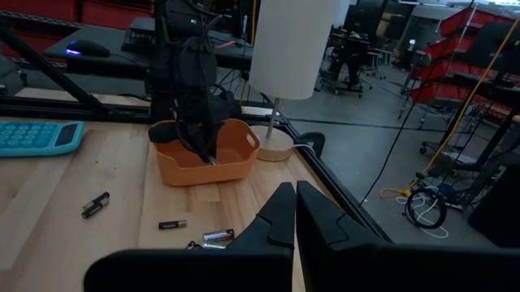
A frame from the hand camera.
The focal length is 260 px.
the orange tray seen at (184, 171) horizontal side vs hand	left
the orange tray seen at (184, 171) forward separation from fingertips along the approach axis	13.7 in
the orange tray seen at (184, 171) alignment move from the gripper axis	6.1 in left / 6.3 in down
